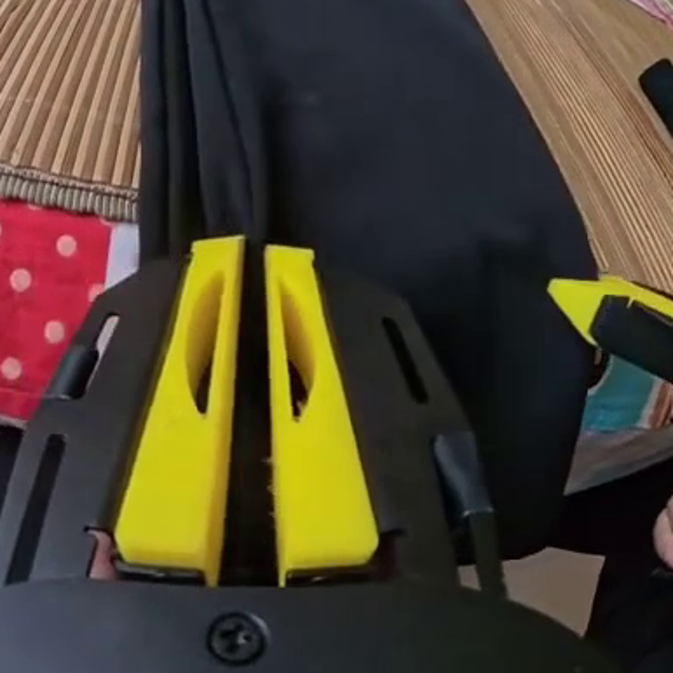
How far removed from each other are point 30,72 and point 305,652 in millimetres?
242

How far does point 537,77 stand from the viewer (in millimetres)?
417

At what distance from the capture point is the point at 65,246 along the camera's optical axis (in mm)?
159

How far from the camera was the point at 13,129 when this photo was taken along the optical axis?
160 mm

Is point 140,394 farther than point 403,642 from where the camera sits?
Yes

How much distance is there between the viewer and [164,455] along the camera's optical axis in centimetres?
7.3

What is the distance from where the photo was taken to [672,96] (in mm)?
513

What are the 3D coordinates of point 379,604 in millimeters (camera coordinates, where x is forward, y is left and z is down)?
(56, -6, 32)

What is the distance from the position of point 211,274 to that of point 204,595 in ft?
0.230

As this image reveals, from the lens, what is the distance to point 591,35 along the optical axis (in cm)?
56.6

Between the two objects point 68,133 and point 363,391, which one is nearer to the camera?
point 363,391

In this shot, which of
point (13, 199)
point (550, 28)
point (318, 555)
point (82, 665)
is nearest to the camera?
point (82, 665)

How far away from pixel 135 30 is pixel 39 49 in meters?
0.057

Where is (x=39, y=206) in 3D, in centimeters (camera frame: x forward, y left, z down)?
(15.7, 11.0, -4.6)

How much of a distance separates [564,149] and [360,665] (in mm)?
417

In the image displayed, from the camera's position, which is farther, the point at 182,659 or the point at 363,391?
the point at 363,391

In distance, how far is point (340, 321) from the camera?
10.1 cm

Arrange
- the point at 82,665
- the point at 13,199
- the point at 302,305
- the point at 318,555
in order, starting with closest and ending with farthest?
the point at 82,665
the point at 318,555
the point at 302,305
the point at 13,199

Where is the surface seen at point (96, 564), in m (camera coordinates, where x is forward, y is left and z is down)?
(0.059, 0.031, 0.032)

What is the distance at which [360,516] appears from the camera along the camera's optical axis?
71 millimetres

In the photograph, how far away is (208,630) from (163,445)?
3.2 cm

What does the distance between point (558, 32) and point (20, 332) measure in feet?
2.140

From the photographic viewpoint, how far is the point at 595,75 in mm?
490
